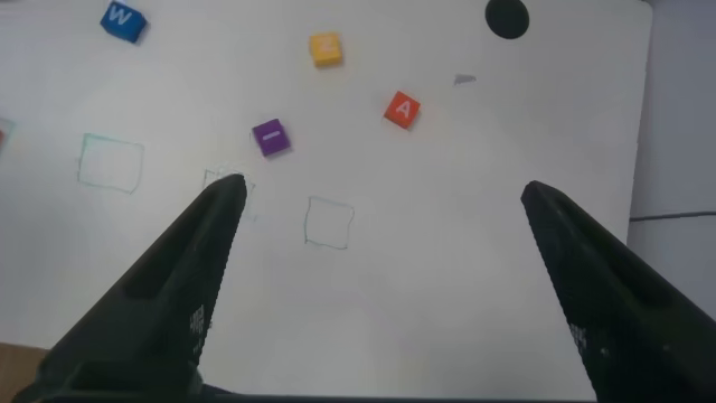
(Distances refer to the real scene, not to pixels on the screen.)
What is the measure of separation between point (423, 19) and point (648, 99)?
31.1cm

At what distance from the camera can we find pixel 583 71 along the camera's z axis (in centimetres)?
45.7

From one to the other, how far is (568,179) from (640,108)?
0.15 m

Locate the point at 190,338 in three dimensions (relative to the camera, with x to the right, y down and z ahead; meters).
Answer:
(-0.038, 0.031, 0.084)

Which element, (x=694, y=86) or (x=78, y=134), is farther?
(x=694, y=86)

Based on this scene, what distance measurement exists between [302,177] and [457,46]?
0.800 feet

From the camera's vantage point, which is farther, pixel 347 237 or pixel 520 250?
pixel 520 250

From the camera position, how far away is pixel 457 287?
16.01 inches

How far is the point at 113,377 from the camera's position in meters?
0.06

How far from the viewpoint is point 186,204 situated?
372 millimetres

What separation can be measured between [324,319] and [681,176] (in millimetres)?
435

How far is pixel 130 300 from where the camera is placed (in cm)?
7.5

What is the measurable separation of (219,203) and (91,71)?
37.9cm

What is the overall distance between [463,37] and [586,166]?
0.717 feet

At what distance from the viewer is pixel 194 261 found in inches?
3.40

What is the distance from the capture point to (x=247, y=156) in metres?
0.39

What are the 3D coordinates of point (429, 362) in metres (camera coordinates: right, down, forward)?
(0.080, 0.171, 0.394)

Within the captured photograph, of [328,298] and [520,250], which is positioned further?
[520,250]

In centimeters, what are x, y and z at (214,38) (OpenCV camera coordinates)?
(-15.3, -18.1, 39.1)

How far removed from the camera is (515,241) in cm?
42.2

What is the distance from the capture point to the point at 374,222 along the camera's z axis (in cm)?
40.0
